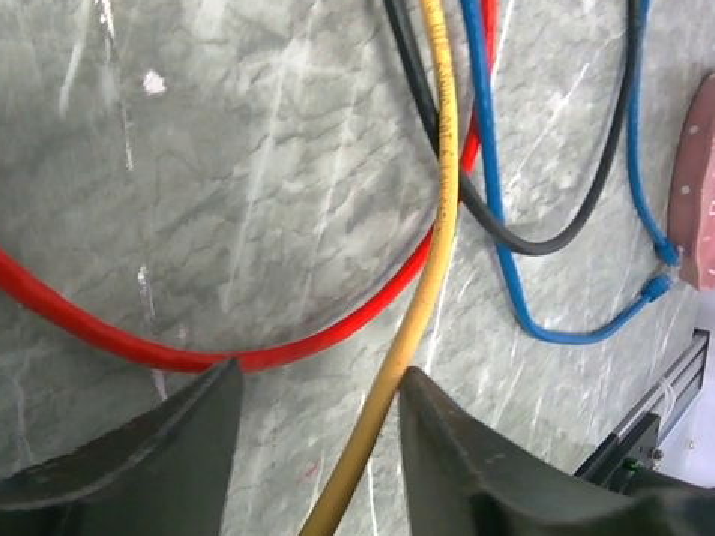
- What's the range from the camera to the surface at (646, 209)? In millimeters, please. A rough figure will do. Answer in a sentence.
- It's roughly 405 millimeters from the lens.
- How far does the surface at (57, 428) lie from the point of view of this shot? In millimeters, please. A rough figure will do. Tell me briefly.
- Roughly 129 millimeters from the viewpoint.
- closer to camera: the surface at (603, 156) or the surface at (0, 20)? Tell me briefly.
- the surface at (0, 20)
